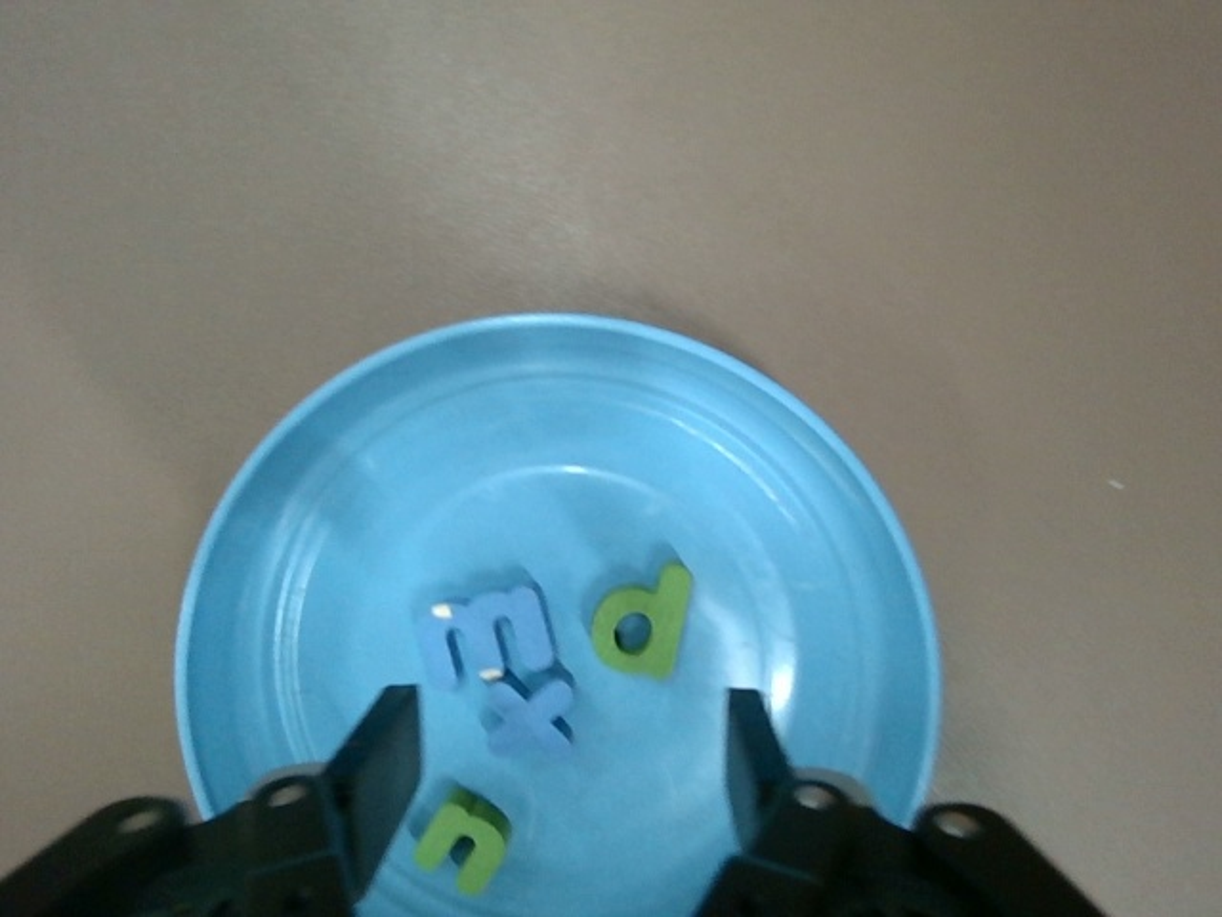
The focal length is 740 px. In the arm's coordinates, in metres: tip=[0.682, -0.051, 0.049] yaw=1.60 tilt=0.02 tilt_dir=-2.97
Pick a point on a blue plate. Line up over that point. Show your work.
Blue plate: at (558, 457)
Going straight down, the gripper lands at: (581, 674)
Gap right in the image: about -0.004 m
Gap up in the image: about 0.062 m
Image right, in the arm's axes = (cos(yaw), sin(yaw)) = (cos(1.60), sin(1.60)) = (-0.029, 1.000)
Image up, in the arm's axes = (-sin(yaw), cos(yaw)) = (-1.000, -0.029)
Move = gap right * image right + gap up * image up = -0.004 * (-0.029, 1.000) + 0.062 * (-1.000, -0.029) = (-0.062, -0.006) m
Target = tip + move = (0.682, -0.051) + (-0.062, -0.006) = (0.620, -0.057) m
Length of the move = sqrt((-0.062)^2 + (-0.006)^2) = 0.062 m
Already lined up (within 0.02 m)? 0.062 >= 0.02, so no
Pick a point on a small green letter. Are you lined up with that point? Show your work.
Small green letter: at (638, 621)
Going straight down, the gripper lands at: (581, 674)
Gap right in the image: about 0.016 m
Gap up in the image: about 0.016 m
Image right, in the arm's axes = (cos(yaw), sin(yaw)) = (cos(1.60), sin(1.60)) = (-0.029, 1.000)
Image up, in the arm's axes = (-sin(yaw), cos(yaw)) = (-1.000, -0.029)
Move = gap right * image right + gap up * image up = 0.016 * (-0.029, 1.000) + 0.016 * (-1.000, -0.029) = (-0.016, 0.016) m
Target = tip + move = (0.682, -0.051) + (-0.016, 0.016) = (0.666, -0.035) m
Length of the move = sqrt((-0.016)^2 + 0.016^2) = 0.023 m
Lined up (within 0.02 m)? 0.023 >= 0.02, so no
